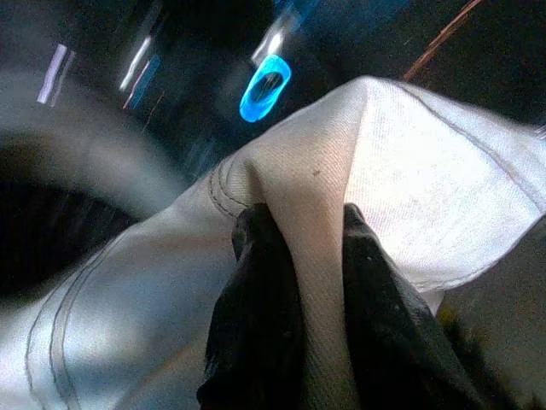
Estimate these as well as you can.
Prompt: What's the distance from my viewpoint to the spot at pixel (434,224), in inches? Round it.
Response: Maybe 4 inches.

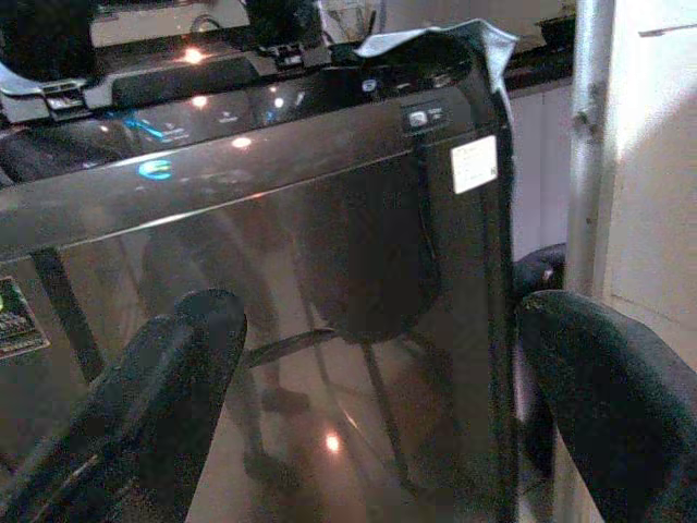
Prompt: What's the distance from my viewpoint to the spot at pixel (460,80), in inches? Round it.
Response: Maybe 17 inches.

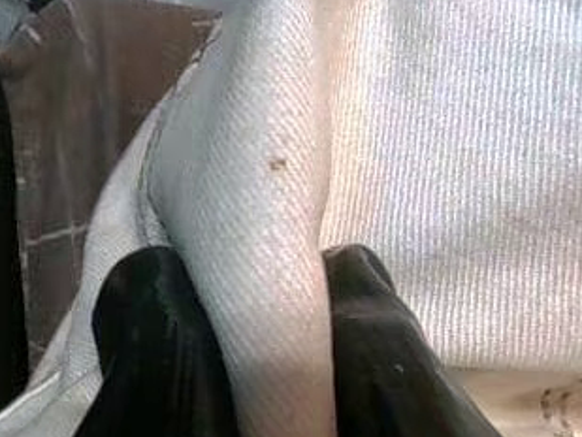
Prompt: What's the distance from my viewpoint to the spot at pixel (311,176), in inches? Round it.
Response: Maybe 3 inches.

